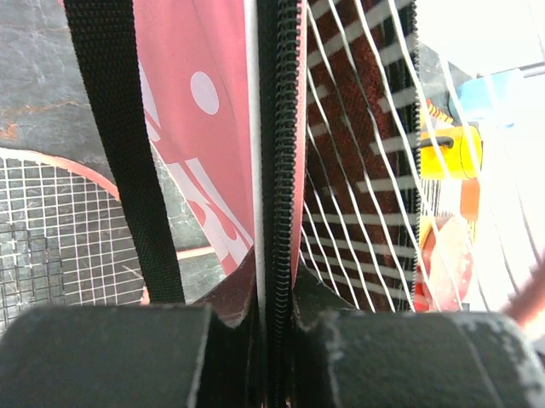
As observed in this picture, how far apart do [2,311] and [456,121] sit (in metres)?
0.748

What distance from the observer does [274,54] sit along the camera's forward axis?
6.1 centimetres

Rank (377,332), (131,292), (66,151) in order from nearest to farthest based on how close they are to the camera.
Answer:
(377,332) < (66,151) < (131,292)

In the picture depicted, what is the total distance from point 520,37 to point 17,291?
82.7 centimetres

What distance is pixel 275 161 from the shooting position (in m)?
0.069

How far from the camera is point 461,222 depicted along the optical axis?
0.682 m

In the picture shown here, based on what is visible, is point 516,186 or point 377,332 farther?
point 516,186

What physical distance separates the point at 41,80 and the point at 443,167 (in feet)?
1.705

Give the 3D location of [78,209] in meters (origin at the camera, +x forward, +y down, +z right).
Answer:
(0.268, 0.004, -0.161)

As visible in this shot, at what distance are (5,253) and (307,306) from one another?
9.98 inches

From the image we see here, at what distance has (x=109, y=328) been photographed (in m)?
0.033

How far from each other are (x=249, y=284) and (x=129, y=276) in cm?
24.0

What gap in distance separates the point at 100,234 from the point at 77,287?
0.148 feet

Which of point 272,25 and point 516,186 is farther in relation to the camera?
point 516,186

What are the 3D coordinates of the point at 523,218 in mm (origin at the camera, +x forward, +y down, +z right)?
(714, 28, 532)

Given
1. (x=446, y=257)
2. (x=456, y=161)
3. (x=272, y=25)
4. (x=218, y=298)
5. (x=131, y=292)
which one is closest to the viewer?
(x=272, y=25)

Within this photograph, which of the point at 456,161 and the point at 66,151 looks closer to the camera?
the point at 66,151

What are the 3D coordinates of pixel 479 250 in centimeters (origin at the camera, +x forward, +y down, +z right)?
(77.4, 10.6, 47.4)

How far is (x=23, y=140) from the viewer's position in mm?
244

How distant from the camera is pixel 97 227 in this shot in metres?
0.276

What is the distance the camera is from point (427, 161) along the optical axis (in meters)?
0.552

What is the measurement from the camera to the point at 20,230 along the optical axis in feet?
0.783

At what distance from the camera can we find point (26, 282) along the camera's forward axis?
241 millimetres
